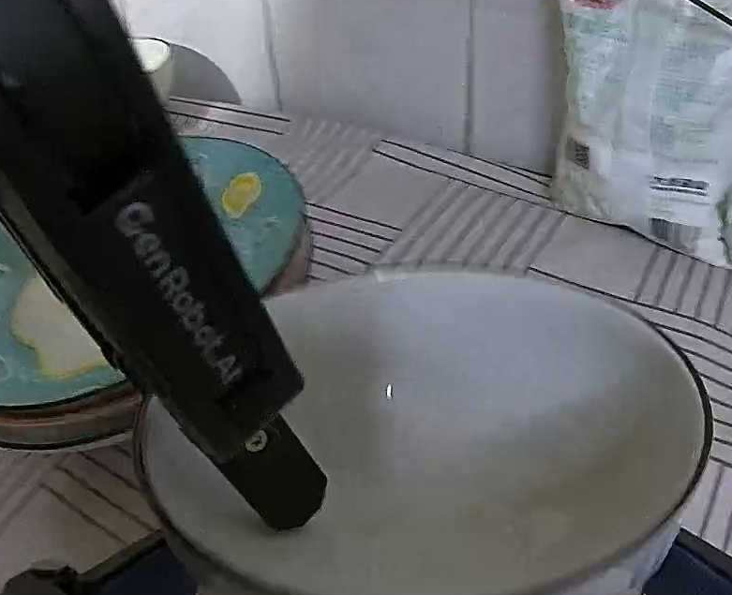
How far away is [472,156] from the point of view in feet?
1.424

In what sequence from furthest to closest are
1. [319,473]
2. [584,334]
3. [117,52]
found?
[584,334]
[319,473]
[117,52]

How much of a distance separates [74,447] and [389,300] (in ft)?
0.489

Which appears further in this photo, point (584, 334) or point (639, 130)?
point (639, 130)

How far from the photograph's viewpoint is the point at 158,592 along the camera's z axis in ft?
0.338

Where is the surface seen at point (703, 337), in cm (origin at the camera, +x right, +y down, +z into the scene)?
(15.3, 1.6, 29.0)

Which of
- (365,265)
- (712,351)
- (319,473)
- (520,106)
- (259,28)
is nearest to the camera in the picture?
(319,473)

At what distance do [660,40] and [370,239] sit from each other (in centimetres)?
17.7

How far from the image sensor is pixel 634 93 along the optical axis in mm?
299

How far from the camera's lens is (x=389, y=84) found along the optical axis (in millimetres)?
436

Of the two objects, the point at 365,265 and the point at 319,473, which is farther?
the point at 365,265

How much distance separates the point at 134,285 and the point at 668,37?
11.46 inches

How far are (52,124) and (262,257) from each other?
0.242 metres

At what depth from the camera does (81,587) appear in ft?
0.285

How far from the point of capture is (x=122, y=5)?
0.509 m

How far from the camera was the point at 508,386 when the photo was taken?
16.3 centimetres

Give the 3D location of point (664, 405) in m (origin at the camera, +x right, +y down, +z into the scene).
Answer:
(0.060, 0.021, 0.130)

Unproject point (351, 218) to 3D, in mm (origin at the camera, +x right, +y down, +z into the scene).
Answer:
(-8, -43, 379)

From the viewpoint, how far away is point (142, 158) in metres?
0.073

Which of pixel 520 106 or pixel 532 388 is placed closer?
pixel 532 388

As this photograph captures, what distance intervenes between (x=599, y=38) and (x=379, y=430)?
0.773 ft

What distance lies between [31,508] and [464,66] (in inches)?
13.06

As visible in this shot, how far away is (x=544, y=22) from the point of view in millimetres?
356
